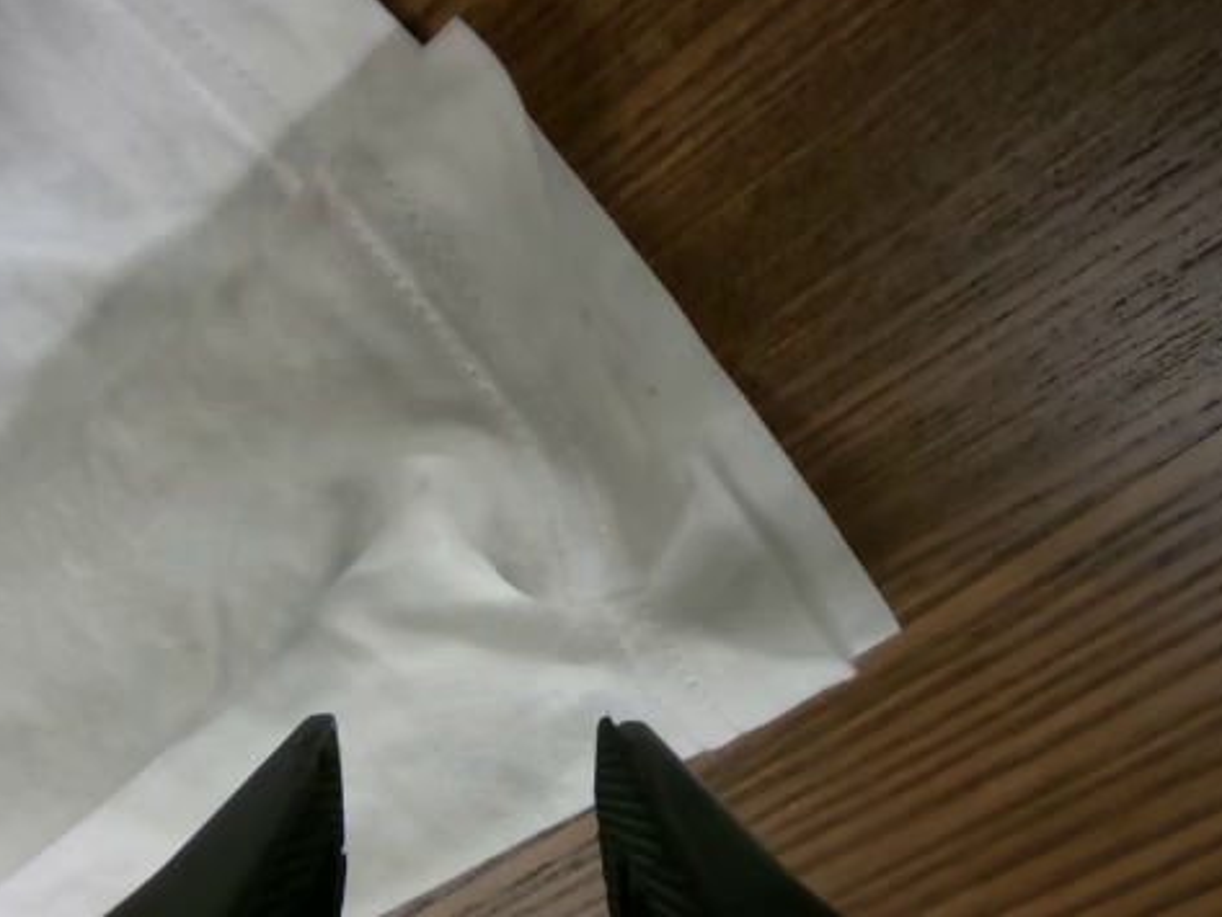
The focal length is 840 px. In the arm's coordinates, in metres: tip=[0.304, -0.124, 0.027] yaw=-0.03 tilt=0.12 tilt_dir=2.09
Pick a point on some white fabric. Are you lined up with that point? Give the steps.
White fabric: at (218, 427)
Spot straight below the gripper: (505, 593)
Error right in the picture ≈ -0.044 m
Error up in the picture ≈ 0.026 m
Picture right, in the arm's axes = (cos(yaw), sin(yaw)) = (cos(-0.03), sin(-0.03)) = (1.000, -0.030)
Picture up, in the arm's axes = (-sin(yaw), cos(yaw)) = (0.030, 1.000)
Move = error right × picture right + error up × picture up = -0.044 × (1.000, -0.030) + 0.026 × (0.030, 1.000) = (-0.043, 0.027) m
New position = tip + move = (0.304, -0.124) + (-0.043, 0.027) = (0.261, -0.097) m
Length of the move = √((-0.043)² + 0.027²) = 0.051 m
Lined up (within 0.02 m)? 0.051 ≥ 0.02, so no
